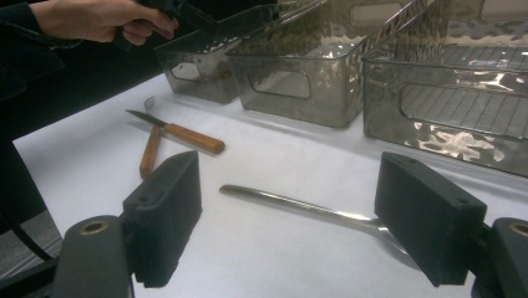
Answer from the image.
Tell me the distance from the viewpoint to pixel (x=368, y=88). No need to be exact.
23 cm from the camera.
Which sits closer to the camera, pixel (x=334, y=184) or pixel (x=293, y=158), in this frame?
That would be pixel (x=334, y=184).
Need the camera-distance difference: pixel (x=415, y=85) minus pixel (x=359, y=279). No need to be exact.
by 4 cm
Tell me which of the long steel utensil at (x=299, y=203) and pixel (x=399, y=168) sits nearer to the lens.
Pixel (x=399, y=168) is closer to the camera.
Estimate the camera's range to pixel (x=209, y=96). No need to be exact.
40 cm.
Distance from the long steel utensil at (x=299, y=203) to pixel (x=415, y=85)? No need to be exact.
About 12 cm, straight-line.
